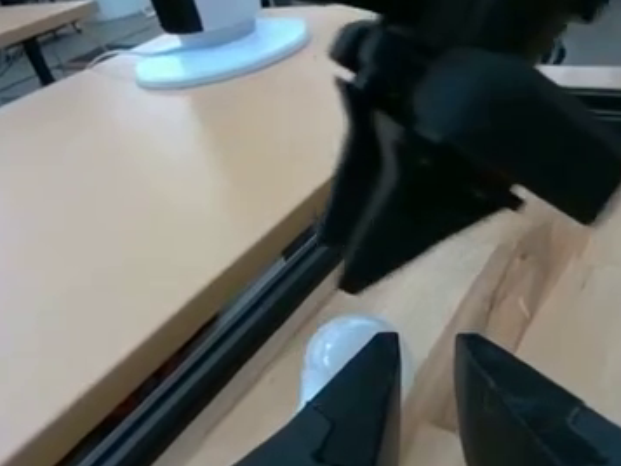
How far off is the spot at pixel (6, 298) from whoever took this picture? [metres]

Estimated at 0.482 m.

What's the as-the-crow-flies distance from the spot at pixel (6, 298) to the spot at pixel (315, 432)? [metres]

My estimate is 0.484 m.

please estimate depth for the spot at pixel (181, 240)
[metres]

Maybe 0.491 m.

As seen in the photo, which lies farther from the camera: the spot at pixel (199, 141) or the spot at pixel (315, 432)?

The spot at pixel (199, 141) is further.

Less than 0.5 m from the camera: is that where the spot at pixel (454, 160) is?

Yep.

how much deeper in the frame is the spot at pixel (122, 35) than the spot at pixel (77, 385)
[metres]

About 3.595 m.

